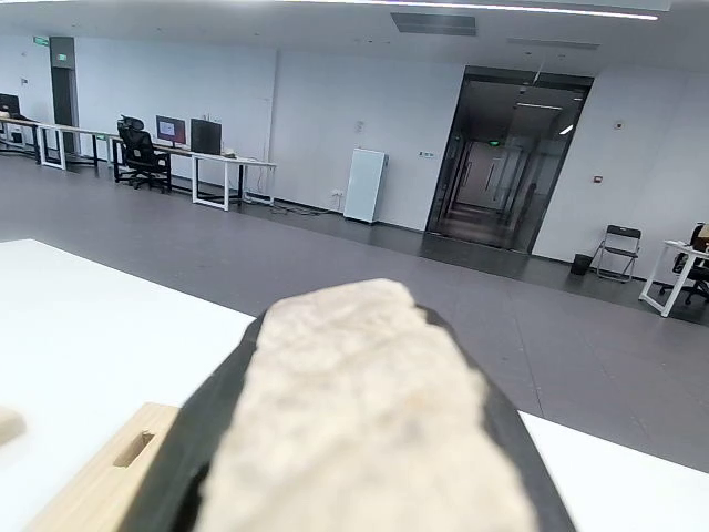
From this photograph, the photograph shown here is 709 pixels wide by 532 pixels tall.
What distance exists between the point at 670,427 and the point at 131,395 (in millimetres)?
2205

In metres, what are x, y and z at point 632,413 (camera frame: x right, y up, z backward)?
(1.357, -0.626, -1.630)

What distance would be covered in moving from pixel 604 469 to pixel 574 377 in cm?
179.7

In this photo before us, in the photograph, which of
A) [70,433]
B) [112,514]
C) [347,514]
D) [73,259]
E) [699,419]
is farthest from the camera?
[699,419]

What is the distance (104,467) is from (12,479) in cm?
6.6

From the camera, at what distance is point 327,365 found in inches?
2.42

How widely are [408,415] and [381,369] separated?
0.010 metres

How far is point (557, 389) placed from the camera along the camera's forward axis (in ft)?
5.659

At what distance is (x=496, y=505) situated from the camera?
0.131ft

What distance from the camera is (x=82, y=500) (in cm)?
22.4

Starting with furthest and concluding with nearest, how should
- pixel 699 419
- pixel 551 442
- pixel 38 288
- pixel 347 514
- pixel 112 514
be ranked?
pixel 699 419, pixel 38 288, pixel 551 442, pixel 112 514, pixel 347 514

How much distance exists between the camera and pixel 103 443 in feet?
0.942

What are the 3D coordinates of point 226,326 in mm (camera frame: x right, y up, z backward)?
(-194, -63, -517)

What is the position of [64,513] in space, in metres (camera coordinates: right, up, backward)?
(-0.187, -0.148, -0.213)

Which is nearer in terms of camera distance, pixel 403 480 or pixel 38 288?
pixel 403 480

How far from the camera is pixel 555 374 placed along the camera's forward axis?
187.0 centimetres

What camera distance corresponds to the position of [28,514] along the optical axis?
0.221 metres

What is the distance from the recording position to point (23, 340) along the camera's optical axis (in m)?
0.397

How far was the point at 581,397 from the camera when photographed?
66.81 inches

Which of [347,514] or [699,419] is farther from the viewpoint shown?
[699,419]

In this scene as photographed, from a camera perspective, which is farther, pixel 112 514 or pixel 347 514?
pixel 112 514

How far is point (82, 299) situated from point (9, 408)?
0.253 meters

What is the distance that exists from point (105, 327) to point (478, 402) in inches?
21.14
